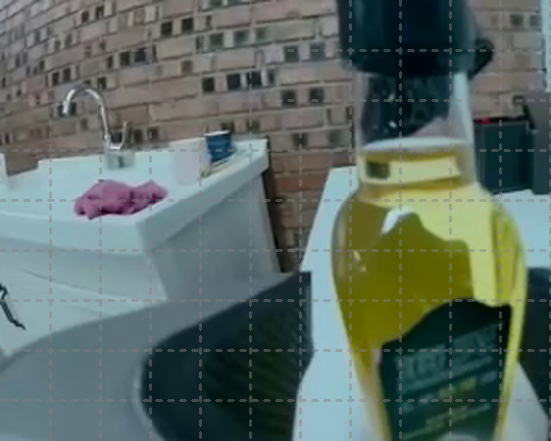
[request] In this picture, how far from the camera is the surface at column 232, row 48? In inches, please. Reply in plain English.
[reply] Its depth is about 28.8 inches.
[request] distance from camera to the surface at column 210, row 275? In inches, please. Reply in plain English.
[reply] Approximately 23.0 inches.
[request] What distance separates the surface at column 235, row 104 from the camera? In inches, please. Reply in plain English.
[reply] 31.1 inches, roughly.
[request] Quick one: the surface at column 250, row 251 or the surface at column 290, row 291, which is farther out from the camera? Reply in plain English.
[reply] The surface at column 250, row 251 lies farther out.
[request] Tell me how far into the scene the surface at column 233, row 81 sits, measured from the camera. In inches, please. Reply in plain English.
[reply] Its depth is about 30.1 inches.
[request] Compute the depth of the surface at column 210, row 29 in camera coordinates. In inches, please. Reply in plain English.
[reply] The depth is 28.7 inches.
